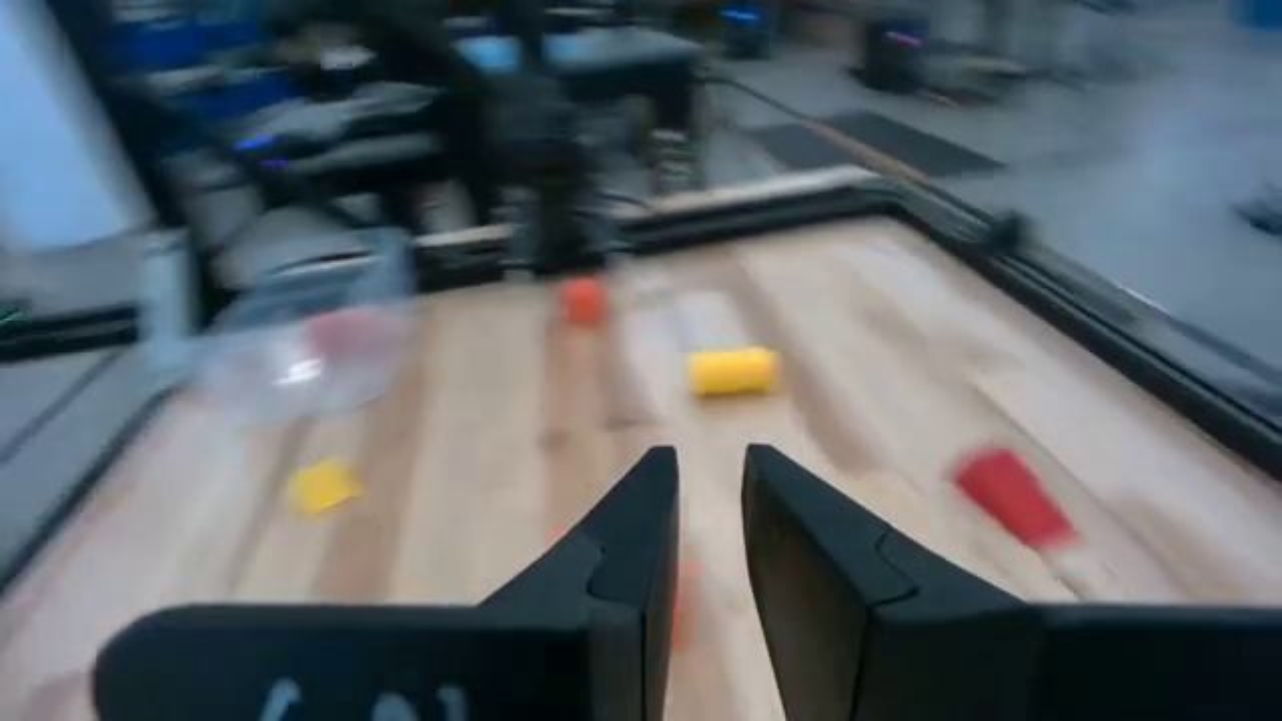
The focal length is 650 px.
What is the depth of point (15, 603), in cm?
37.9
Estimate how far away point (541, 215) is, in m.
0.672
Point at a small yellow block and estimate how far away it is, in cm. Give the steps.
Position in the image: (323, 487)
Opposite edges: (293, 500), (350, 472)
Size in the image = sqrt((350 - 293)**2 + (500 - 472)**2) = 64 px
Real size ~ 4.3 cm
Distance from the camera = focal length * real size / size in the image = 650 * 4.3 / 64 = 43.7 cm
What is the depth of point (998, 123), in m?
4.007
